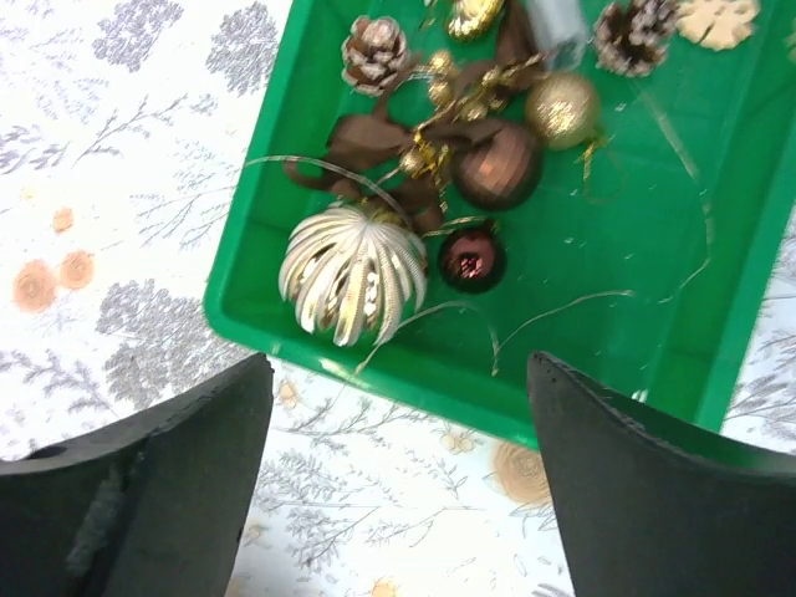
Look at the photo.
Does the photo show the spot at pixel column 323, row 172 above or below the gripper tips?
Above.
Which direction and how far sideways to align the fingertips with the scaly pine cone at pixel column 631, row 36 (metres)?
Right: 0.115 metres.
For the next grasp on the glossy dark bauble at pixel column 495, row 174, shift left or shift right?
Right.
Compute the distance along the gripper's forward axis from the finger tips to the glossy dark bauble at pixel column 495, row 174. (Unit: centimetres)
11.9 centimetres.
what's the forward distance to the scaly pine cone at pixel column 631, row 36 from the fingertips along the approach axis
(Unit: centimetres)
17.1 centimetres.
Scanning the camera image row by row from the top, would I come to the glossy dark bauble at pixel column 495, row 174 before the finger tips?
Yes.
